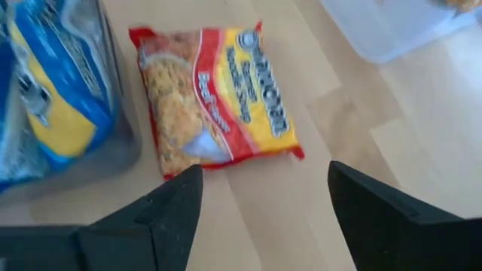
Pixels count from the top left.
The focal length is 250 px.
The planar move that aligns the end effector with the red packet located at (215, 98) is 3.0 cm to the left and 1.6 cm up.
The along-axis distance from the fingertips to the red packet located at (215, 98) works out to 9.2 cm.
